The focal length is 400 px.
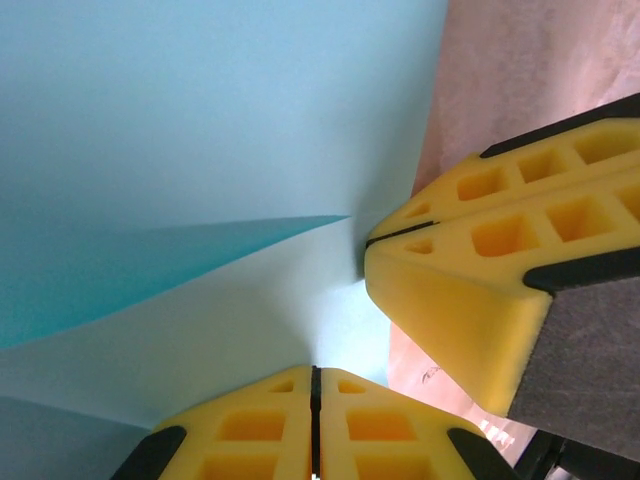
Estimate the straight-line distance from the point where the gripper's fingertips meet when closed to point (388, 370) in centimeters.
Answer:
3.6

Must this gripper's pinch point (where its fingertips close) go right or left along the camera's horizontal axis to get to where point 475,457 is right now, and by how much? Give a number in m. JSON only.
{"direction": "right", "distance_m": 0.023}

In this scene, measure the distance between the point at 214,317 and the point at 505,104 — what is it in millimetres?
107

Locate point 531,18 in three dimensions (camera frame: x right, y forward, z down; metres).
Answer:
(0.065, 0.115, -0.067)

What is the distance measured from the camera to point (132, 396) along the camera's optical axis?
0.064 metres

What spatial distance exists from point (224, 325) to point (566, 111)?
16.0 cm

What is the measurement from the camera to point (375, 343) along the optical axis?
11.0 cm

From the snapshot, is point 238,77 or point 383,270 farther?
point 383,270

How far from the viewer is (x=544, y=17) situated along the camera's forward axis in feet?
0.395

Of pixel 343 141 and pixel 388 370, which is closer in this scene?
pixel 343 141

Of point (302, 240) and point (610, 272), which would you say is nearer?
point (610, 272)

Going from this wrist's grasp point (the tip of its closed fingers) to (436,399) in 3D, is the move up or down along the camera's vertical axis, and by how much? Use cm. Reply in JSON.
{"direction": "down", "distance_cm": 2.8}

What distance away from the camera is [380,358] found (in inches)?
4.49

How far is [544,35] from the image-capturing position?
12.4 cm

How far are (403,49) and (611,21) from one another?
139 millimetres

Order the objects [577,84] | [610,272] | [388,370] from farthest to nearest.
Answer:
[577,84] → [388,370] → [610,272]

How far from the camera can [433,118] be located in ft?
0.319

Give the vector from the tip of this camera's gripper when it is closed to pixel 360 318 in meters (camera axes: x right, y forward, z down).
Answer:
(0.011, 0.007, -0.015)

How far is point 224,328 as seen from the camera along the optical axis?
7.3 centimetres

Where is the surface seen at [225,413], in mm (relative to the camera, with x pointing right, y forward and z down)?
(-16, 69, 30)

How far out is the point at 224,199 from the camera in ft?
0.212

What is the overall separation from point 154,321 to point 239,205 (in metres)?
0.023

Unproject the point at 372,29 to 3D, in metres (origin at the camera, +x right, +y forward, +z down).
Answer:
(0.011, 0.075, -0.041)

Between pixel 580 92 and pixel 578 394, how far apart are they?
0.143 metres

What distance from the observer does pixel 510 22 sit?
0.108 meters

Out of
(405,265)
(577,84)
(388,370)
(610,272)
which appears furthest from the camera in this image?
(577,84)

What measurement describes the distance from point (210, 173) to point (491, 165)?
0.064m
